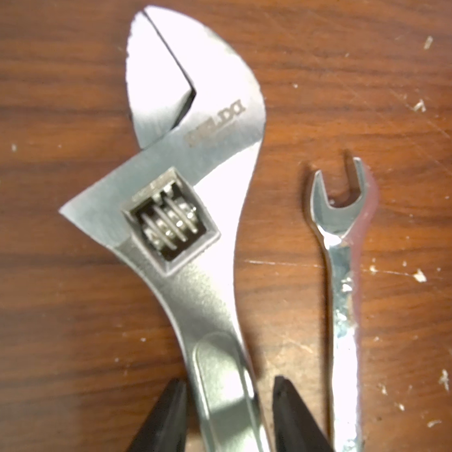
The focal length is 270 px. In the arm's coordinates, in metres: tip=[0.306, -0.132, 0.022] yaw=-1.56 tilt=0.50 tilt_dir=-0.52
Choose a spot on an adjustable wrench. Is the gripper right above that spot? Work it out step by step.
Adjustable wrench: at (199, 154)
Where the gripper would land: (226, 377)
Error right in the image ≈ -0.009 m
Error up in the image ≈ 0.070 m
Image right, in the arm's axes = (cos(yaw), sin(yaw)) = (cos(-1.56), sin(-1.56)) = (0.011, -1.000)
Image up, in the arm's axes = (-sin(yaw), cos(yaw)) = (1.000, 0.011)
Move = error right × image right + error up × image up = -0.009 × (0.011, -1.000) + 0.070 × (1.000, 0.011) = (0.070, 0.010) m
New position = tip + move = (0.306, -0.132) + (0.070, 0.010) = (0.376, -0.122) m
Length of the move = √(0.070² + 0.010²) = 0.071 m
Lined up (within 0.02 m)? 0.071 ≥ 0.02, so no
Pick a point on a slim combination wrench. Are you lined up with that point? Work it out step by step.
Slim combination wrench: at (344, 293)
Where the gripper would land: (226, 377)
Error right in the image ≈ 0.047 m
Error up in the image ≈ 0.024 m
Image right, in the arm's axes = (cos(yaw), sin(yaw)) = (cos(-1.56), sin(-1.56)) = (0.011, -1.000)
Image up, in the arm's axes = (-sin(yaw), cos(yaw)) = (1.000, 0.011)
Move = error right × image right + error up × image up = 0.047 × (0.011, -1.000) + 0.024 × (1.000, 0.011) = (0.025, -0.047) m
New position = tip + move = (0.306, -0.132) + (0.025, -0.047) = (0.331, -0.179) m
Length of the move = √(0.025² + (-0.047)²) = 0.053 m
Lined up (within 0.02 m)? 0.053 ≥ 0.02, so no
